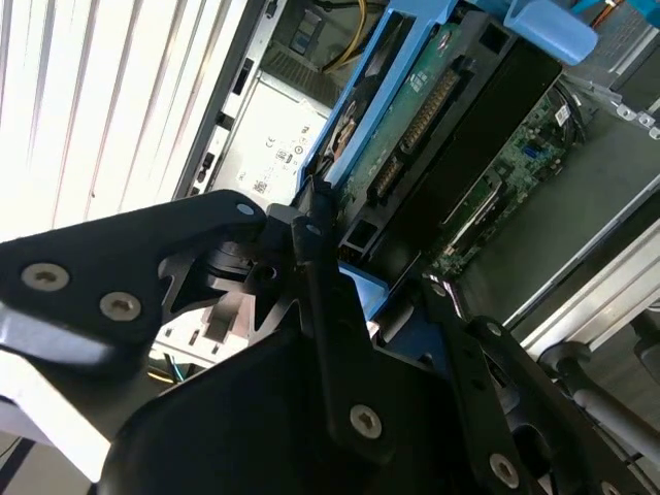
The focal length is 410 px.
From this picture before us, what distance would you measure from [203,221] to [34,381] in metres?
0.047

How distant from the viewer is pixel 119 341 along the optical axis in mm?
62

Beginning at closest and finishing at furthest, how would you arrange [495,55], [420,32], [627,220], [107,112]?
[495,55]
[420,32]
[627,220]
[107,112]

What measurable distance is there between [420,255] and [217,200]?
63mm

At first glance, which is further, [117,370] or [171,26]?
[171,26]

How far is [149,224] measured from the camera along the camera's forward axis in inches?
3.44

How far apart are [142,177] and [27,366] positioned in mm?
507

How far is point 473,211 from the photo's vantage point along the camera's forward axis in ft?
1.416

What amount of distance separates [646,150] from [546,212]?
0.356 feet

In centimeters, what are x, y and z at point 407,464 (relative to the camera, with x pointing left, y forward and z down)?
(-1.3, 6.8, 3.7)

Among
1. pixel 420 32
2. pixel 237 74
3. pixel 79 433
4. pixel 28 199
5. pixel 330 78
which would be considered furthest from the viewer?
pixel 28 199

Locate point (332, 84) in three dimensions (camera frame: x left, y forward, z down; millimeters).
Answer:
(-4, 403, -160)

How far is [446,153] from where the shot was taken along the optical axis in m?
0.111

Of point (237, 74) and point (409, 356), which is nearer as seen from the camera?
point (409, 356)

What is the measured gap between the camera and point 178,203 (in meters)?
0.099

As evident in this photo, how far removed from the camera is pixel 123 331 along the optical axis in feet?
0.210

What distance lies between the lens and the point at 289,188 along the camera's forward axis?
34.5cm

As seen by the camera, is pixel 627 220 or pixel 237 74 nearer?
pixel 237 74

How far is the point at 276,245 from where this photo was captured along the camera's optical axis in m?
0.114

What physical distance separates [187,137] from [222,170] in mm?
38

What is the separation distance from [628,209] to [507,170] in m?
0.159

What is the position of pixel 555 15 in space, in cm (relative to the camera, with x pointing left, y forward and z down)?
(-5.1, 9.1, -5.2)

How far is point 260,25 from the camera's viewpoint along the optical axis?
0.893 feet
